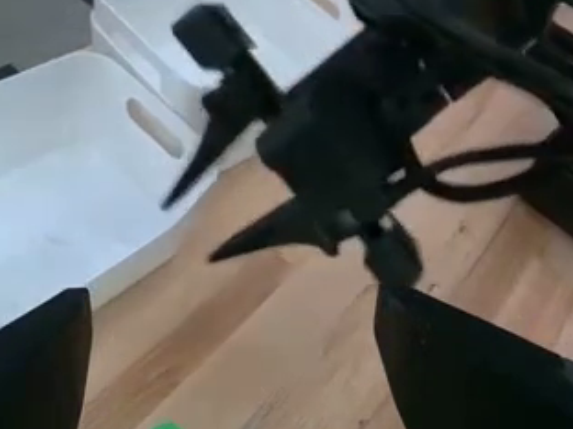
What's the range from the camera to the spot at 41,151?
It's about 40.4 centimeters away.
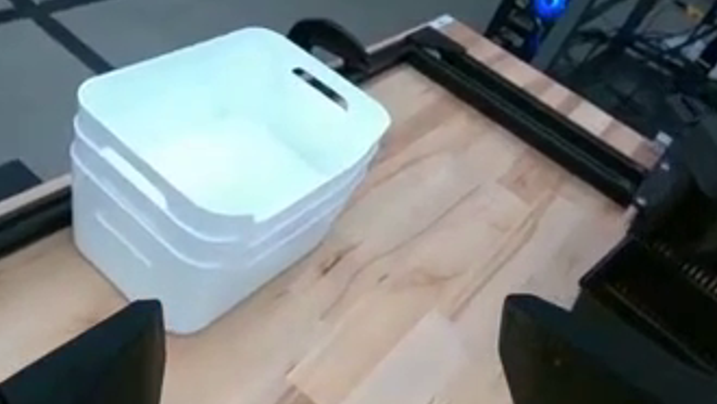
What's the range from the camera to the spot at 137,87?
It's about 45.6 centimeters away.
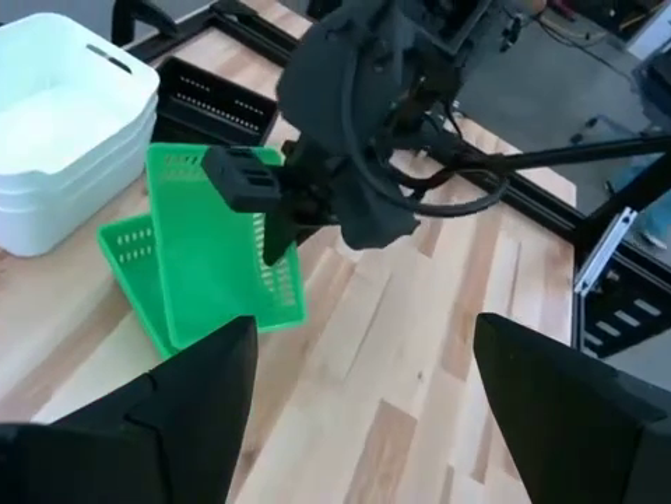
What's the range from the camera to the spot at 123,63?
It's about 45.8 centimeters away.
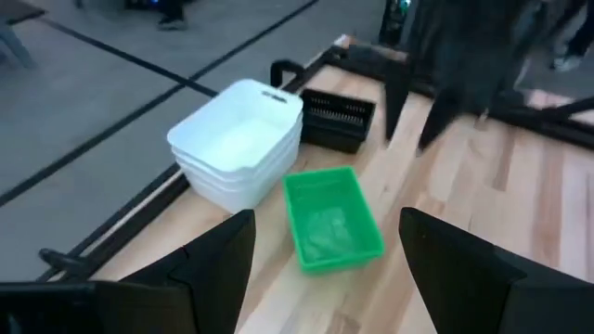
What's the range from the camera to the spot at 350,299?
It's about 41.5 centimeters away.
